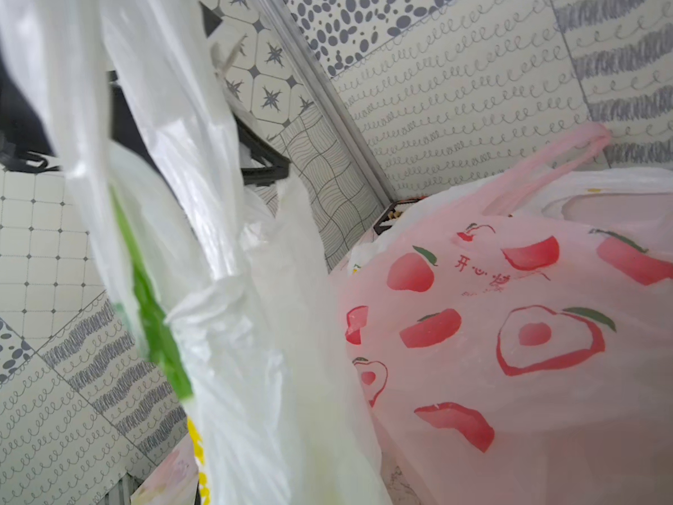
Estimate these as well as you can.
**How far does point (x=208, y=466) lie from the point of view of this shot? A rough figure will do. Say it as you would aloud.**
Seven centimetres.

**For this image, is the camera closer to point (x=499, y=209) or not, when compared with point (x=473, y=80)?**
Yes.

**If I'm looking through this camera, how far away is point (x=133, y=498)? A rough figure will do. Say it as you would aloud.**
Fifty-four centimetres.

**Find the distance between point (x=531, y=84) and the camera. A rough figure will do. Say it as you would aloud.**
Fifty-five centimetres.

